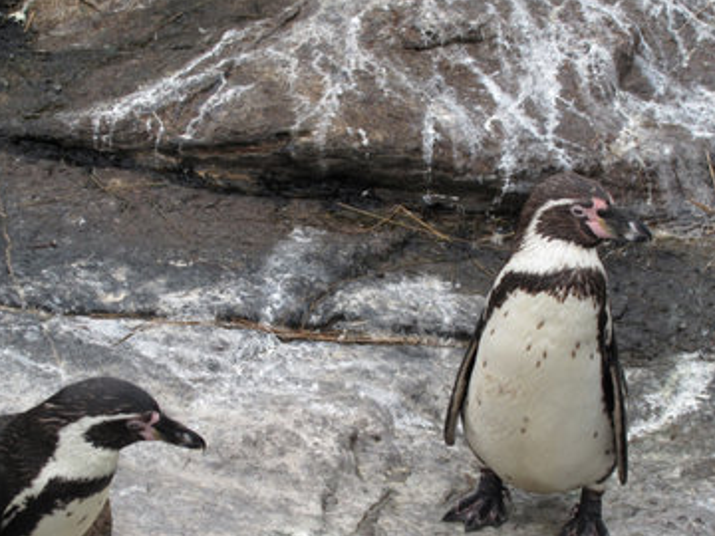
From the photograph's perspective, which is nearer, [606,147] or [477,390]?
[477,390]

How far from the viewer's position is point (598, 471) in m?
3.41

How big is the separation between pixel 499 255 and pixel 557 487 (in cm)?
167

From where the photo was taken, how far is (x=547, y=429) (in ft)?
10.8

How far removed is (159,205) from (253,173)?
44 centimetres

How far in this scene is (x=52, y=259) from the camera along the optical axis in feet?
14.8

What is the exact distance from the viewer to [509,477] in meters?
3.50

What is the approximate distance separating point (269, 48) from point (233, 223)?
873 millimetres

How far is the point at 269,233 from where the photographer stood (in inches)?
192

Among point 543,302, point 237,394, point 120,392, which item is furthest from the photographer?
point 237,394

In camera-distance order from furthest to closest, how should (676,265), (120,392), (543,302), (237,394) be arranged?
(676,265) → (237,394) → (543,302) → (120,392)

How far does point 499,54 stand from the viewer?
5.38 m

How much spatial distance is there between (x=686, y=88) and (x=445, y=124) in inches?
44.2

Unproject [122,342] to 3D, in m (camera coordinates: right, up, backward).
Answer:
(-0.78, -0.25, -4.13)

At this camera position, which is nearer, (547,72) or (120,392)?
(120,392)

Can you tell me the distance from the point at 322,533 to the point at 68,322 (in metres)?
1.30

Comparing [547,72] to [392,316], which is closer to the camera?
[392,316]

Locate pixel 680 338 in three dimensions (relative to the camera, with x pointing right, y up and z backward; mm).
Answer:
(1164, -257, -4584)

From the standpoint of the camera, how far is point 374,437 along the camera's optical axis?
12.7 feet

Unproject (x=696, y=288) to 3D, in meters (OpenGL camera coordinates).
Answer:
(1.27, -0.08, -4.78)

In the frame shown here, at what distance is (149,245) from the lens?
4.68m

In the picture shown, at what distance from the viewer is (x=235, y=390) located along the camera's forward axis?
3.99m

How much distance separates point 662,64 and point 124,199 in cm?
241
